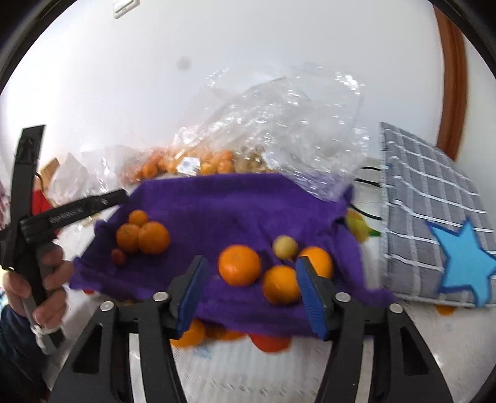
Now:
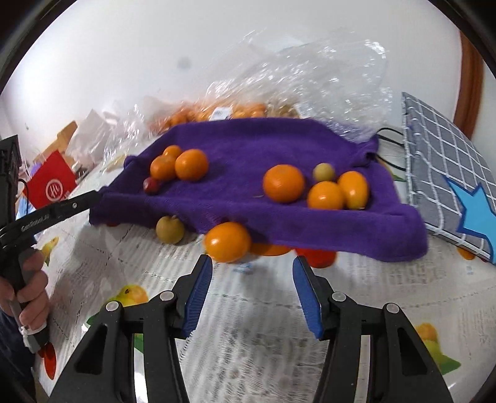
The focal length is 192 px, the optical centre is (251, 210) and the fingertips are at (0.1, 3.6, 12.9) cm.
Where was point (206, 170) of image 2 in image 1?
[168, 244]
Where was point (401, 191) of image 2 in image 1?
[376, 249]
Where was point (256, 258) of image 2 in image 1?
[213, 342]
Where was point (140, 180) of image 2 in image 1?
[108, 250]
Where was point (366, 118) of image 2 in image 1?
[339, 167]
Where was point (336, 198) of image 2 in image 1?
[291, 288]
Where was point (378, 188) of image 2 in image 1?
[345, 262]
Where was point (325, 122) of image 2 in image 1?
[293, 176]
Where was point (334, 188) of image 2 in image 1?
[290, 275]
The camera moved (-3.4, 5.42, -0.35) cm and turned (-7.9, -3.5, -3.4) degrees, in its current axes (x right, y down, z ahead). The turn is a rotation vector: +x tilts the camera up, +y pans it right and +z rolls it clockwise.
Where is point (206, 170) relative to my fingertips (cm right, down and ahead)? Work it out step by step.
Match in image 1: (168, 244)
Lens distortion: too large to triangulate
Estimated depth ~ 22.9 cm
Right of the camera ~ -5.5 cm
Down from the camera ~ -4.9 cm
From the fingertips = (right, down, depth) - fingertips = (-5.5, -4.9, 22.9) - (0.1, 3.6, 12.9) = (-5.6, -8.5, 10.0) cm
Between the fingers? no
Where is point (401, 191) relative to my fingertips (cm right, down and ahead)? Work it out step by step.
Match in image 1: (376, 249)
Lens distortion: too large to triangulate
Estimated depth ~ 18.8 cm
Right of the camera ~ 19.2 cm
Down from the camera ~ -2.5 cm
From the fingertips = (right, down, depth) - fingertips = (19.2, -2.5, 18.8) - (0.1, 3.6, 12.9) = (19.1, -6.1, 5.9) cm
Between the fingers? no
